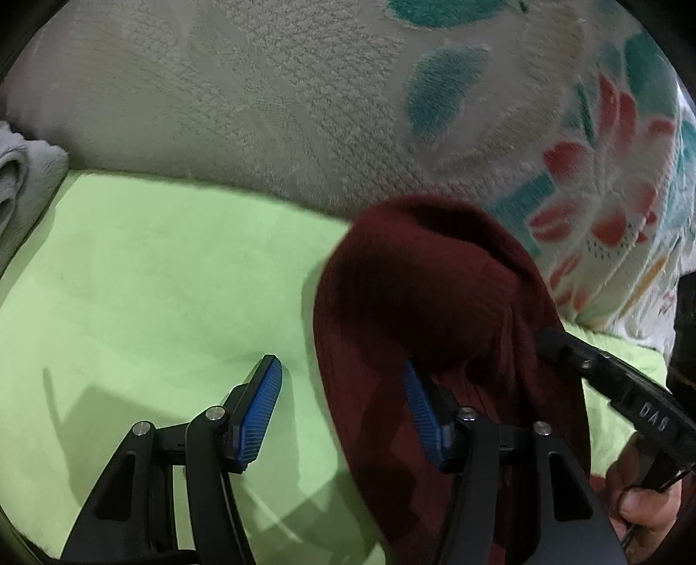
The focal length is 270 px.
Camera distance of the surface at <147, 337>? A rough figure will do. Say it as you would aloud. -> Ninety-seven millimetres
Ranking the surface at <537, 451> and the surface at <332, 152> by distance from the camera, which comes out farther? -> The surface at <332, 152>
How far off is the surface at <414, 220> from whoever took this picture? A rough figure will do. Say it as you would aloud. -> One hundred six millimetres
How far is the surface at <414, 220> from the surface at <332, 152>? A rough figure will do. Say it as you would aloud. -> Forty-five millimetres
